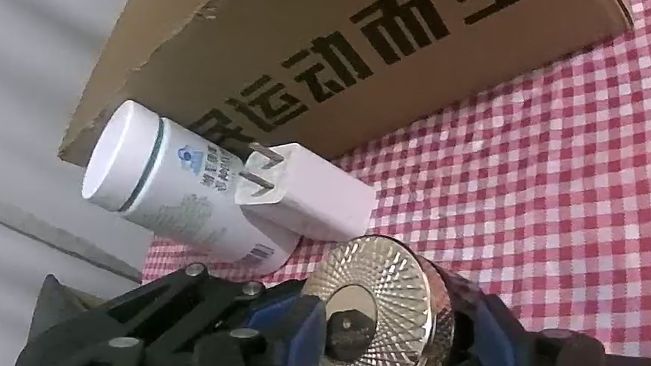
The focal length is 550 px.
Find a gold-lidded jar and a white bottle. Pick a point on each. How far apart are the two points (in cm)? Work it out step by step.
Gold-lidded jar: pixel (387, 300), depth ≈ 14.1 cm
White bottle: pixel (154, 174), depth ≈ 22.6 cm
Difference in the image plane ≈ 11.2 cm
Depth difference = 22.6 − 14.1 = 8.5 cm
Distance = √(difference in the image plane² + depth difference²) = √(11.2² + 8.5²) = 14.1 cm
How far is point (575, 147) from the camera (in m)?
0.196
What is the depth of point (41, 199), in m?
1.029
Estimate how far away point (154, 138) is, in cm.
22.9
